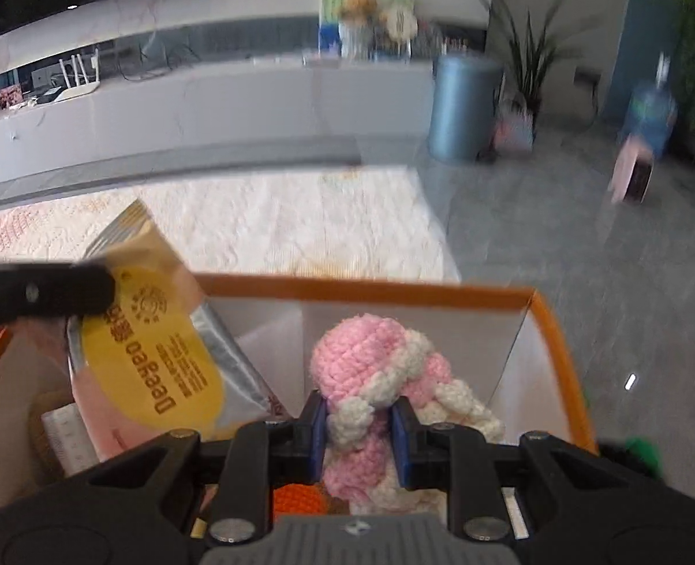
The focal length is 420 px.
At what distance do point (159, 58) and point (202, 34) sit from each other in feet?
0.715

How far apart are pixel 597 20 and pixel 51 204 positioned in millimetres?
2234

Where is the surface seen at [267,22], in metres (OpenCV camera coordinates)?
(-0.334, -1.067, 1.526)

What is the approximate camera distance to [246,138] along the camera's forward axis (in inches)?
62.97

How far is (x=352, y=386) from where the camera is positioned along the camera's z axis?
0.411 feet

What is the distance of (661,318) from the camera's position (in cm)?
92.8

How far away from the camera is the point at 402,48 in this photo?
1534 millimetres

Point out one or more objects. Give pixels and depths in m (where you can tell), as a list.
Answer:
- yellow-and-silver packet (160, 370)
- orange-rimmed white box (547, 335): 0.195 m
- pink-and-cream crochet toy (380, 375): 0.124 m
- cream patterned rug (281, 225): 0.449 m

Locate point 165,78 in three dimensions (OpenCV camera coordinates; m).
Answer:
(-0.696, -0.781, 1.417)

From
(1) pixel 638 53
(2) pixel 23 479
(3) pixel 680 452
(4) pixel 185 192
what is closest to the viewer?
(2) pixel 23 479

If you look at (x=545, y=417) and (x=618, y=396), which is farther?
(x=618, y=396)

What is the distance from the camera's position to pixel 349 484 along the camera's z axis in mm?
123

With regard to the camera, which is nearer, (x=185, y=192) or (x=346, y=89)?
(x=185, y=192)

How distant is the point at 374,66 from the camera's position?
4.841ft

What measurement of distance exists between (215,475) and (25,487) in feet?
0.666

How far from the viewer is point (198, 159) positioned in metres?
1.534

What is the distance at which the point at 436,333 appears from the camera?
22.4 centimetres

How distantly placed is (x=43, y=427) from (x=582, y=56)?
2.296 m
